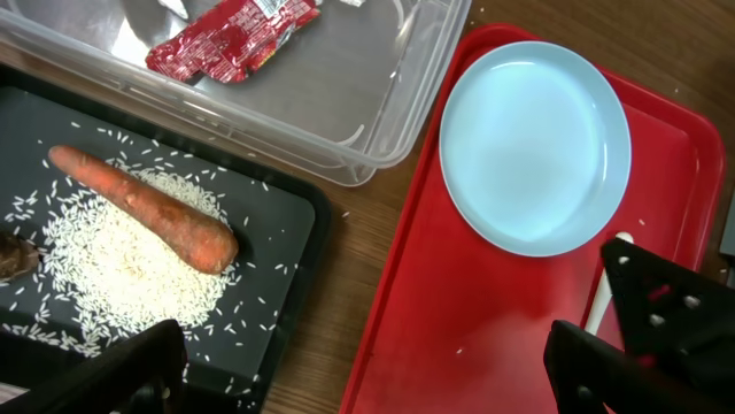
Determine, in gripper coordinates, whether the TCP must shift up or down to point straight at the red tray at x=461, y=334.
down
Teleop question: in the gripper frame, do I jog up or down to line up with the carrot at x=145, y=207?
down
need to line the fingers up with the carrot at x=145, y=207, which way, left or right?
left
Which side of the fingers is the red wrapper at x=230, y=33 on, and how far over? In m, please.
0.102 to the left
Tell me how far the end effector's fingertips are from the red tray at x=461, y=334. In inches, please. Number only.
10.0
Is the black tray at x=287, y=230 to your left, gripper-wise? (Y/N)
Y
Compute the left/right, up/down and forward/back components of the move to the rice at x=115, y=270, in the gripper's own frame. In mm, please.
185 to the left; 88 down; 152 forward
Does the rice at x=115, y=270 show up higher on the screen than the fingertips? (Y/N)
Y
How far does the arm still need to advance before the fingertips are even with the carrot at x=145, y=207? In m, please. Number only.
0.154
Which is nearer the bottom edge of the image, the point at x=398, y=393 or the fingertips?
the point at x=398, y=393
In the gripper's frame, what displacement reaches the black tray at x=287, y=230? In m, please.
0.064 to the left; 0.075 down; 0.188 forward
